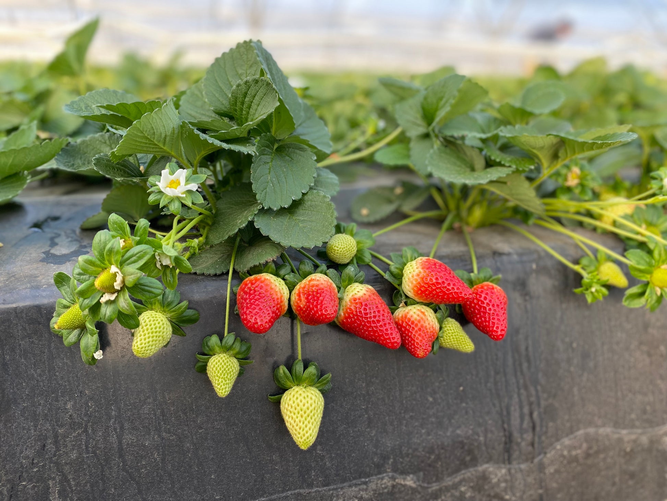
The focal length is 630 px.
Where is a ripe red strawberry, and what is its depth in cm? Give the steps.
Pixel: (433, 282)
Opposite edges: (403, 271), (470, 296)
Size in the image = sqrt((470 - 403)^2 + (296 - 271)^2) = 72 px
Real size: about 4.5 cm
Depth = focal length * real size / size in the image = 630 * 4.5 / 72 = 39.4 cm
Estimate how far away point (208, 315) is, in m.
0.382
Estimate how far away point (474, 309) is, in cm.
40.9
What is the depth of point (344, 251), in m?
0.398
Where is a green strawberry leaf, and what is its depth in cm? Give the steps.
Pixel: (461, 167)
Opposite edges: (426, 159), (511, 173)
Size in the image = sqrt((511 - 426)^2 + (173 - 159)^2) = 86 px
Real size: about 6.2 cm
Depth = focal length * real size / size in the image = 630 * 6.2 / 86 = 45.4 cm
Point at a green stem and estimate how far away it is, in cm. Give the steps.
Pixel: (230, 285)
Opposite edges: (225, 335), (237, 236)
Size in the image = sqrt((237 - 225)^2 + (335 - 236)^2) = 100 px
Real size: about 6.0 cm
Depth = focal length * real size / size in the image = 630 * 6.0 / 100 = 37.8 cm
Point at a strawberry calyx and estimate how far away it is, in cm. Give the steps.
Pixel: (300, 378)
Opposite edges: (273, 380), (331, 375)
Size in the image = sqrt((331 - 273)^2 + (380 - 375)^2) = 58 px
Real size: about 3.5 cm
Depth = focal length * real size / size in the image = 630 * 3.5 / 58 = 38.0 cm
